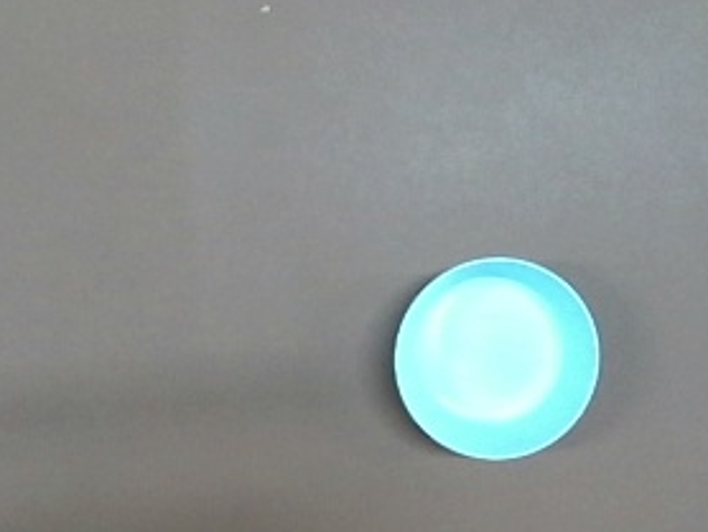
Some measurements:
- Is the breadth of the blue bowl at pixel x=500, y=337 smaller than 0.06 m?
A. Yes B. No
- B
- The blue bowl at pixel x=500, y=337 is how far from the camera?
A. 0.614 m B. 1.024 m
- A
